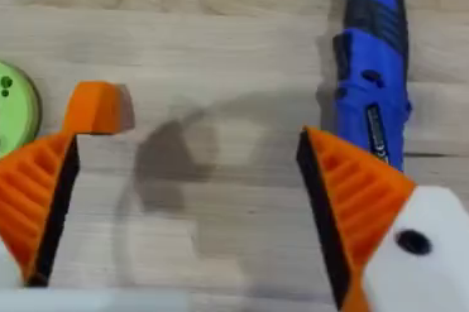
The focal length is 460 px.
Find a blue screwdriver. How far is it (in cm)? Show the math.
Location: (372, 54)
Edges: (337, 64), (407, 67)
Span in pixels = sqrt((407 - 337)^2 + (67 - 64)^2) = 70 px
Actual span ≈ 4.9 cm
Depth = focal length * actual span / span in pixels = 460 * 4.9 / 70 = 32.2 cm
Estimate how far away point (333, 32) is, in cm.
37.6
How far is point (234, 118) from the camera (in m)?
0.376
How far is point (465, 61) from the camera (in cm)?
37.0
